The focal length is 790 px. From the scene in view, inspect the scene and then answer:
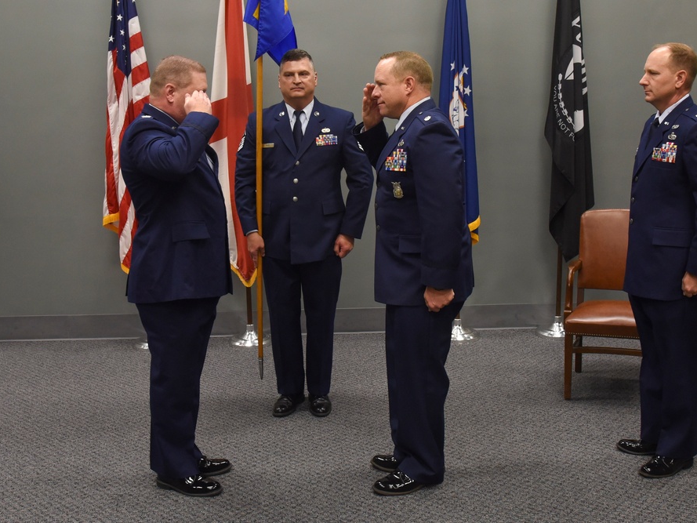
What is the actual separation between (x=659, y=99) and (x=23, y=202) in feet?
12.1

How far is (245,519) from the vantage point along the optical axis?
101 inches

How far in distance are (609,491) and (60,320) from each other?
11.5 ft

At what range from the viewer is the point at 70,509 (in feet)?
8.66

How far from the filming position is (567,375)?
366 cm

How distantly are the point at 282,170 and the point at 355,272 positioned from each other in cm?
160

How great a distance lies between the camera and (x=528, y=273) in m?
5.02

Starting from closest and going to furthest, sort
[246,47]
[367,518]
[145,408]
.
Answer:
[367,518] → [145,408] → [246,47]

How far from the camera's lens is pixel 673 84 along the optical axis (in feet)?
9.10

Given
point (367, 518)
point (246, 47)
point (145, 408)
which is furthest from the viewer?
point (246, 47)

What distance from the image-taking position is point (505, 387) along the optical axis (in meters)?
3.87

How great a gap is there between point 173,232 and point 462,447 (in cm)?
143

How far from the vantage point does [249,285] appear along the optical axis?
4.60 m

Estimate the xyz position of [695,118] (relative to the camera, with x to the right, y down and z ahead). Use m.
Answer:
(1.20, -0.50, 2.72)

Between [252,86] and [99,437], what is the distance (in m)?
2.38

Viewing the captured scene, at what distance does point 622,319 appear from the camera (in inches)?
142

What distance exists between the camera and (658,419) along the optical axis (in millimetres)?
2995

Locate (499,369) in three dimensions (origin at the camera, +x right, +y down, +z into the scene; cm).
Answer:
(80, 57, 416)

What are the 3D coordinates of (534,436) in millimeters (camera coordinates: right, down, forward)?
(765, 720, 3239)

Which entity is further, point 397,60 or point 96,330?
point 96,330

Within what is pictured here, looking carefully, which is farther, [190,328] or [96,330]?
[96,330]

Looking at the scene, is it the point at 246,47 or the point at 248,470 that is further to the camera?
the point at 246,47

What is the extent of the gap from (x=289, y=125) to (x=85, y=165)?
1855 mm
